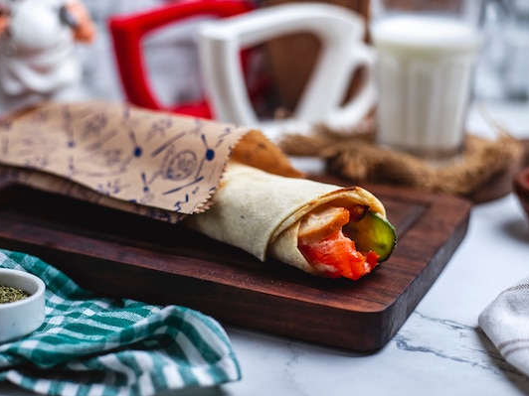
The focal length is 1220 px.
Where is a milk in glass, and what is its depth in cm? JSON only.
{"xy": [424, 82], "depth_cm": 95.7}
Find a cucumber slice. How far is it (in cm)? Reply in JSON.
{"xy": [373, 235], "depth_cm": 73.4}
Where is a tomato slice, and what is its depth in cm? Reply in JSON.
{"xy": [339, 257], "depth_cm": 71.2}
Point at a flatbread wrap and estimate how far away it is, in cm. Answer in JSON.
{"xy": [298, 221], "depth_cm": 73.2}
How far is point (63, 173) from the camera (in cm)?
83.6
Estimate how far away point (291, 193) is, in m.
0.74
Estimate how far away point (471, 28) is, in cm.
96.1
